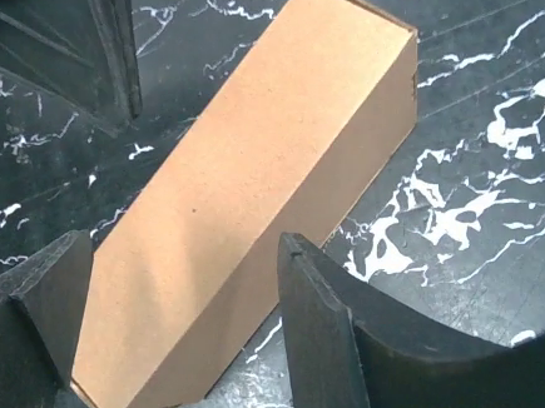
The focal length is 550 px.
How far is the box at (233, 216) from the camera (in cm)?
20.2
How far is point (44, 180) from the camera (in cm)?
34.1
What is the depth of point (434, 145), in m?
0.274
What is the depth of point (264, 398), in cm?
27.0
